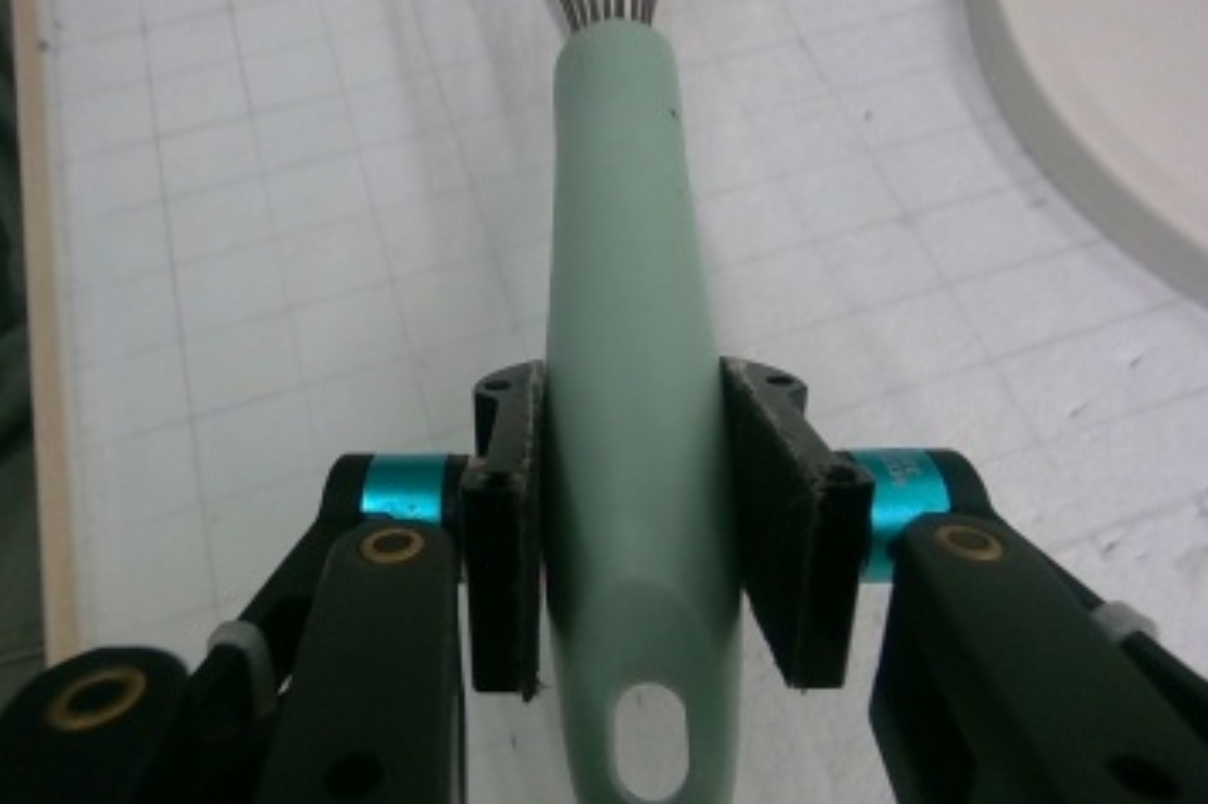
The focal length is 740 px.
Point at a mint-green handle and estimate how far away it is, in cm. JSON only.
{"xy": [639, 507], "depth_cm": 8.2}
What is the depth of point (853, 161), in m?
0.18
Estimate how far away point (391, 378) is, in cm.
15.8
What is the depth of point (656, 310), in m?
0.10
